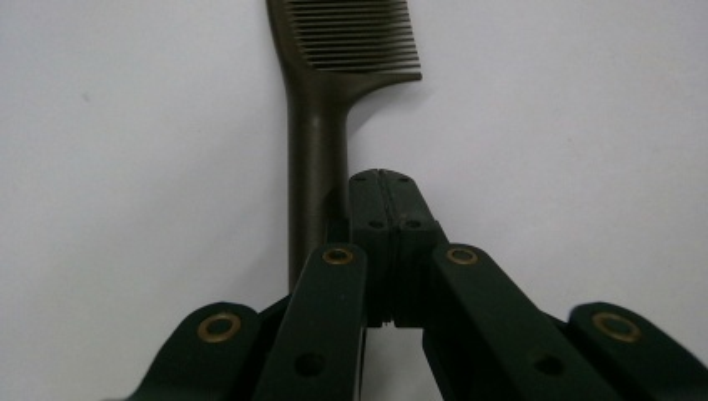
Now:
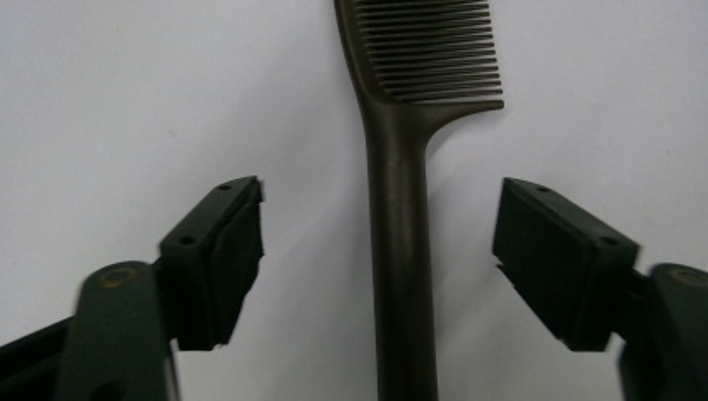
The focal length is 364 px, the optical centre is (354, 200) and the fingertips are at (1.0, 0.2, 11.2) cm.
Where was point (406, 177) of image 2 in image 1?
[326, 136]
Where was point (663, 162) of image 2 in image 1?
[568, 147]
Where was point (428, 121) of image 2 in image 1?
[348, 88]
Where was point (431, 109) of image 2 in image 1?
[352, 78]
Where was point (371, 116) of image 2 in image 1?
[294, 79]
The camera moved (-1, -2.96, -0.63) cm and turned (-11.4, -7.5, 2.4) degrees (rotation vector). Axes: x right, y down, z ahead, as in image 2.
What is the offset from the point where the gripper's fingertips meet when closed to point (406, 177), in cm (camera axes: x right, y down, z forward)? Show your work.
In image 1: (326, 136)
Lens distortion: small
With the camera's turn undone = (326, 136) rotated by (11.4, 7.5, -2.4) degrees = (369, 58)
Parallax in y = 58 − 177 = -119 px
Pixels from centre = 58 − 200 = -142 px
Depth = (focal length × move down − pixels from centre × move ahead) ÷ parallax = (364 × (-2.96) − (-142) × (-0.63)) ÷ (-119) = (-1077.44 − 89.46) ÷ (-119) = -1166.9 ÷ (-119) = 9.8 cm
Right of the camera = (x − centre x) × depth ÷ focal length = (406 − 354) × 9.8 ÷ 364 = 1.4 cm
Down from the camera = (y − centre y) × depth ÷ focal length = (177 − 200) × 9.8 ÷ 364 = -0.6 cm
From the fingertips = (right, down, depth) − fingertips = (1.4, -0.6, 9.8) − (1.0, 0.2, 11.2) = (0.4, -0.8, -1.4) cm
Would the fingertips close on that exact spot? maybe
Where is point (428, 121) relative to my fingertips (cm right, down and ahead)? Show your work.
In image 1: (348, 88)
Lens distortion: small
With the camera's turn undone = (348, 88) rotated by (11.4, 7.5, -2.4) degrees = (391, 1)
Parallax in y = 1 − 121 = -120 px
Pixels from centre = 1 − 200 = -199 px
Depth = (focal length × move down − pixels from centre × move ahead) ÷ parallax = (364 × (-2.96) − (-199) × (-0.63)) ÷ (-120) = (-1077.44 − 125.37) ÷ (-120) = -1202.81 ÷ (-120) = 10.0 cm
Right of the camera = (x − centre x) × depth ÷ focal length = (428 − 354) × 10.0 ÷ 364 = 2.0 cm
Down from the camera = (y − centre y) × depth ÷ focal length = (121 − 200) × 10.0 ÷ 364 = -2.2 cm
From the fingertips = (right, down, depth) − fingertips = (2.0, -2.2, 10.0) − (1.0, 0.2, 11.2) = (1.0, -2.4, -1.2) cm
Would the fingertips close on that exact spot? no
